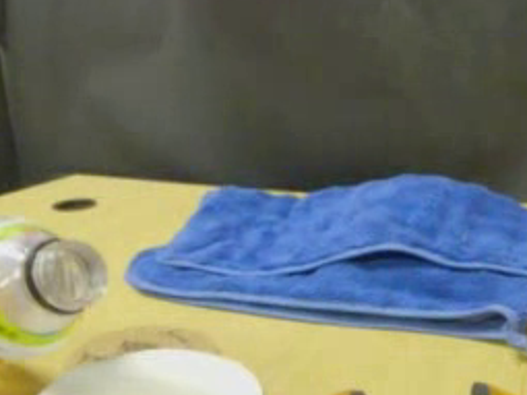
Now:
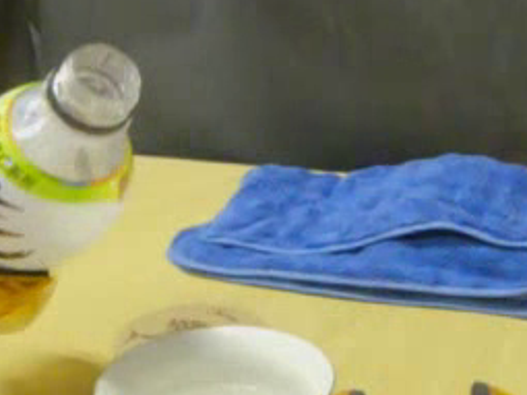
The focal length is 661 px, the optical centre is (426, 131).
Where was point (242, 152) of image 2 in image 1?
[202, 172]
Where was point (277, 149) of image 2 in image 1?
[237, 170]
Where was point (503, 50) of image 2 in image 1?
[463, 67]
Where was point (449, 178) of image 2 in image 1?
[404, 199]
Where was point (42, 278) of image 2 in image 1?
moved
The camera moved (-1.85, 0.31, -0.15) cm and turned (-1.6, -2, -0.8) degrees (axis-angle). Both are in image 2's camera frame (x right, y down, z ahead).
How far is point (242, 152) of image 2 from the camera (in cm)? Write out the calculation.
In image 1: (202, 172)
Lens distortion: too large to triangulate
Estimated depth: about 95.1 cm
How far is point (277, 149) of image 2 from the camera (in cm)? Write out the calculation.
In image 1: (237, 170)
Lens distortion: too large to triangulate
Estimated depth: about 92.3 cm
